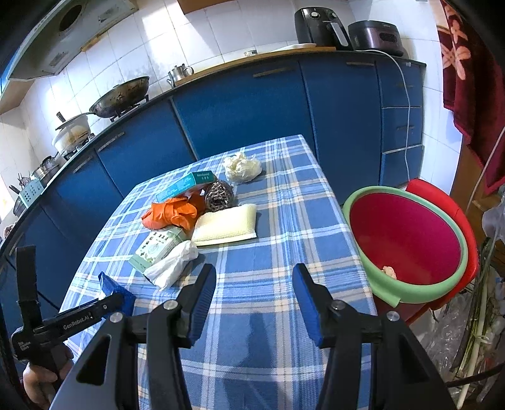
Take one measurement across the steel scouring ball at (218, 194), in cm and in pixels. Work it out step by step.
Actual size ≈ 4.5 cm
Edges: (204, 198), (233, 191)
Size in pixels = √((233 − 204)² + (198 − 191)²) = 30 px
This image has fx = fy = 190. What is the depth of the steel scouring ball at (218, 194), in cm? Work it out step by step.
Depth = focal length × actual size ÷ size in pixels = 190 × 4.5 ÷ 30 = 28.5 cm
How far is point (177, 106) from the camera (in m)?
0.548
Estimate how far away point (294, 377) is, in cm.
11.4
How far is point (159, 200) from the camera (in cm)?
28.2
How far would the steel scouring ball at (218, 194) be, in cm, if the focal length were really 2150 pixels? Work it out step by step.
Depth = focal length × actual size ÷ size in pixels = 2150 × 4.5 ÷ 30 = 322.5 cm
